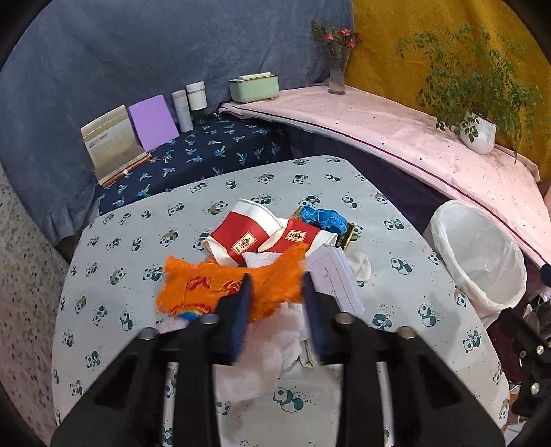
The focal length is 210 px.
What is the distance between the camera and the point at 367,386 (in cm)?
4.2

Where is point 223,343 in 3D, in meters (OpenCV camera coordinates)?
(-0.019, 0.044, 0.067)

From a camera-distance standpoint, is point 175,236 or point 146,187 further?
point 146,187

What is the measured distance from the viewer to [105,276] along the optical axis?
265mm

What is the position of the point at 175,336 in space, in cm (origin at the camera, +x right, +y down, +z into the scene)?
(-4.0, 4.5, 6.8)

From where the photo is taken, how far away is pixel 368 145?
455 mm

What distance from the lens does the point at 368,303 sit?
0.719 feet

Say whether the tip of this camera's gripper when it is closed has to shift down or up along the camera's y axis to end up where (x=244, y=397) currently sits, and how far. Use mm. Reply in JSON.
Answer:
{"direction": "down", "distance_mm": 93}

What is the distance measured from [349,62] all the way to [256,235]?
3.912 ft

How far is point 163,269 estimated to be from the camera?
273 millimetres

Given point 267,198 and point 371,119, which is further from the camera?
point 371,119

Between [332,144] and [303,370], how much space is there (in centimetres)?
67.9

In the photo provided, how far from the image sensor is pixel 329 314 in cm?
8.1

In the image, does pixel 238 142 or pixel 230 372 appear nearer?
pixel 230 372

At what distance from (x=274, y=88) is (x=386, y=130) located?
516 millimetres

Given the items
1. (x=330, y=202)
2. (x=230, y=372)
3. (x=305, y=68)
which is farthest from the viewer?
(x=305, y=68)

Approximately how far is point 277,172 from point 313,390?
38.2cm

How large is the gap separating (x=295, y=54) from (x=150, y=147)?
0.853 metres

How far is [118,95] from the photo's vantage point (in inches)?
21.27

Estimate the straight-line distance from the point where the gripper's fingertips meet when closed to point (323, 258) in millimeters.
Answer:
69

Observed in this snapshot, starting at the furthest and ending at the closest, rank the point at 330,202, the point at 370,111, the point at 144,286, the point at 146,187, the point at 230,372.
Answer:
the point at 370,111 → the point at 146,187 → the point at 330,202 → the point at 144,286 → the point at 230,372

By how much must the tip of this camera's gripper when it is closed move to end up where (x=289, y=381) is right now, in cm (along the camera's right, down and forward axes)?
(1.4, 12.2, 3.7)

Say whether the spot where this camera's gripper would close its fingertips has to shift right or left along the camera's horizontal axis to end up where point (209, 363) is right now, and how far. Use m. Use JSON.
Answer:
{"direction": "left", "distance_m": 0.021}

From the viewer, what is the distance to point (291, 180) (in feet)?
1.321

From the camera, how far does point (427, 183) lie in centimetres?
37.7

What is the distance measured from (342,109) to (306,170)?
43.8 centimetres

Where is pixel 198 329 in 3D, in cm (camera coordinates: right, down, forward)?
(-3.0, 4.0, 7.0)
